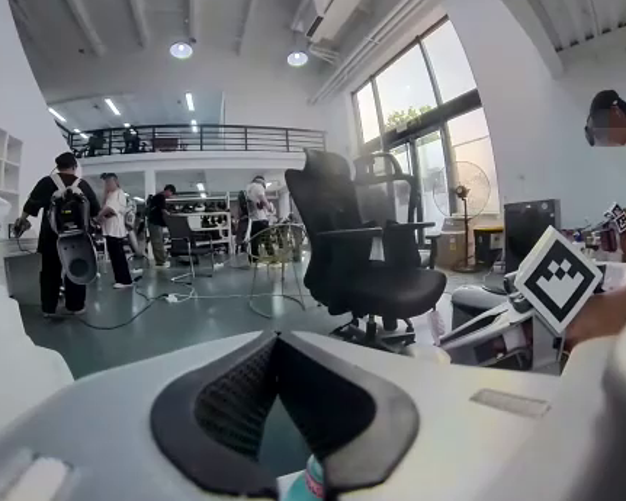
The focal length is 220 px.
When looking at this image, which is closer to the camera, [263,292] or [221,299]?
[221,299]

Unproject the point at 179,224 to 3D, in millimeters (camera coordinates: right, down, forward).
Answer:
(-1861, -345, 2692)

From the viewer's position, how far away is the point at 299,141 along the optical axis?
5907mm

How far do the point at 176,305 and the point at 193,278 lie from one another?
112.1cm

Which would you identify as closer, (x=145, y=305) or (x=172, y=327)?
(x=172, y=327)

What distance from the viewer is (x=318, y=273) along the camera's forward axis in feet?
3.11

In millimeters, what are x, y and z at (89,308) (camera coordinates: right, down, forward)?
(-2096, 636, 1438)

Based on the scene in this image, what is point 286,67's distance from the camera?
5218 millimetres

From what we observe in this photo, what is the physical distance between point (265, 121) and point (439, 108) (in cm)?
438.9

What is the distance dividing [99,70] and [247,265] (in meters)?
6.52

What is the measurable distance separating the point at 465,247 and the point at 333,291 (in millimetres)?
2936

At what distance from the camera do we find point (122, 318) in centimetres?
140.4

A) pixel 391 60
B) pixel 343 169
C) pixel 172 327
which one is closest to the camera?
pixel 343 169

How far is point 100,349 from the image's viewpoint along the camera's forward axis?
0.95m

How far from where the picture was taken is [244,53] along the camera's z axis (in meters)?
4.43

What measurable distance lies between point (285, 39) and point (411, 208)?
610.5 cm

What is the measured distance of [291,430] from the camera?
69.9 cm

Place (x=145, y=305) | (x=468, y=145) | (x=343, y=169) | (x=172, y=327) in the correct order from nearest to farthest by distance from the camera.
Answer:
(x=343, y=169)
(x=172, y=327)
(x=145, y=305)
(x=468, y=145)

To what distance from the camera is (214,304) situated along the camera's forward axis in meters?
1.94

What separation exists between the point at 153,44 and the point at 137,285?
238.31 inches

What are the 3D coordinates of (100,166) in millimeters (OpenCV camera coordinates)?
(-4954, -1930, 3470)

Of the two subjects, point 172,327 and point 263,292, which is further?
point 263,292

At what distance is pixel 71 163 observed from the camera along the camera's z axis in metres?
1.13
